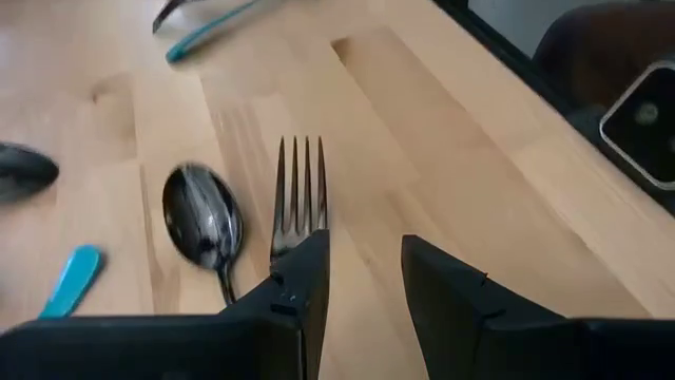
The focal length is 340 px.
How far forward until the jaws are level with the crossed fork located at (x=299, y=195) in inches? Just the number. 2.6
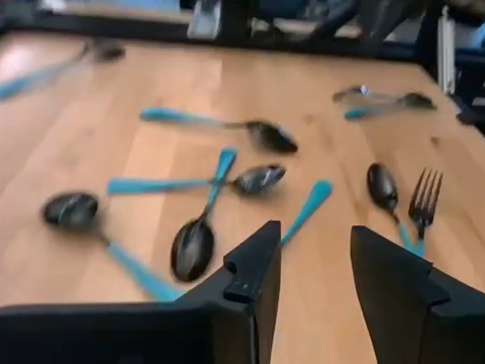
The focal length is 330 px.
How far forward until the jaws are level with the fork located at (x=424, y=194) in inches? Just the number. 9.4
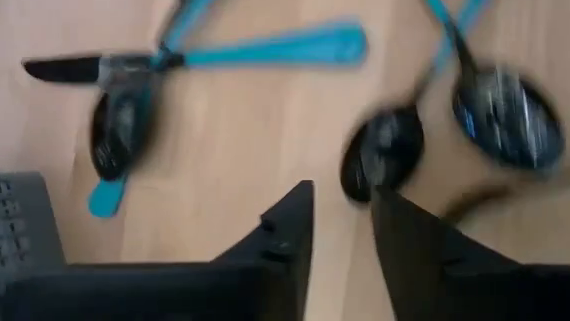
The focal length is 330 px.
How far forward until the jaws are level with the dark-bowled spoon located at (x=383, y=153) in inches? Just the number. 1.5
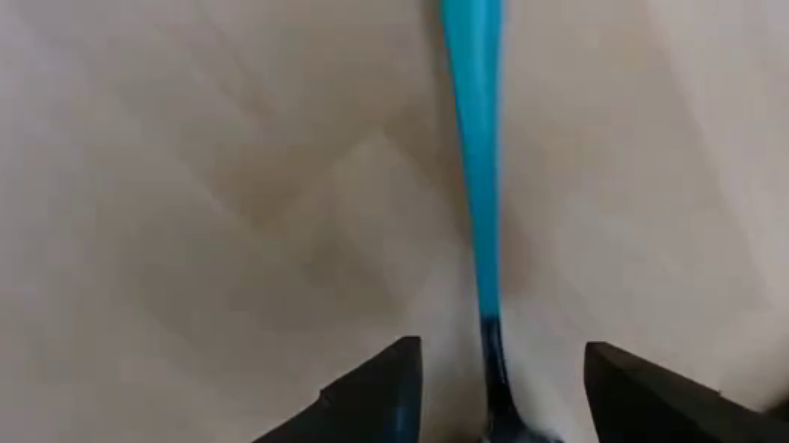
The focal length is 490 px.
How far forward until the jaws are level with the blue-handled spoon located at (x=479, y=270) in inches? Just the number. 0.4
